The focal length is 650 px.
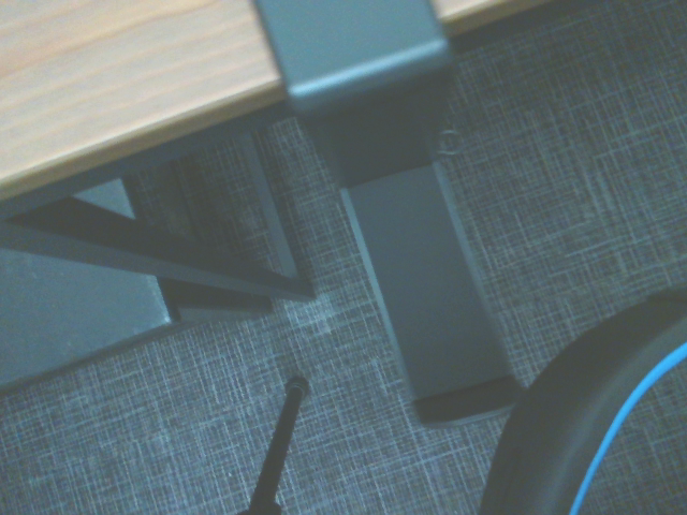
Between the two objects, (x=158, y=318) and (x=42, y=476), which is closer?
(x=158, y=318)

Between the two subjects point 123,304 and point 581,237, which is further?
point 581,237

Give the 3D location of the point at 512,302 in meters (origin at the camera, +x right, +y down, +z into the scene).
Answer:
(0.247, 0.075, 0.961)

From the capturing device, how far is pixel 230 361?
1.003 meters

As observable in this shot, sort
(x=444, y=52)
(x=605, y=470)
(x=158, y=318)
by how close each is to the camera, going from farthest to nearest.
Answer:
(x=605, y=470) > (x=158, y=318) > (x=444, y=52)

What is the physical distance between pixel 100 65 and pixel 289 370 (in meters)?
0.864

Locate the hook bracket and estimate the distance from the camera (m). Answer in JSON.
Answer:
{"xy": [365, 64], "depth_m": 0.141}

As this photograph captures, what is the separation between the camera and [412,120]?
17.8 cm

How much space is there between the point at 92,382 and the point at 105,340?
1.940 feet

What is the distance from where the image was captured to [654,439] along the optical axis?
2.957ft

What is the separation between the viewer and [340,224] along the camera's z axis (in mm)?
1011

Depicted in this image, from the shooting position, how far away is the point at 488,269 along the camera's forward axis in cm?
96.8

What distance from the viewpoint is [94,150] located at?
0.155m

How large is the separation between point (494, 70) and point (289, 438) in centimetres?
61.4

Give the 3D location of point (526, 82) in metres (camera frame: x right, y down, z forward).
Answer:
(0.273, -0.255, 0.984)

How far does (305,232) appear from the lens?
1.018 m

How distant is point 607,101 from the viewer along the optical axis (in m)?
0.971

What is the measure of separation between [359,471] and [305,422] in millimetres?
105
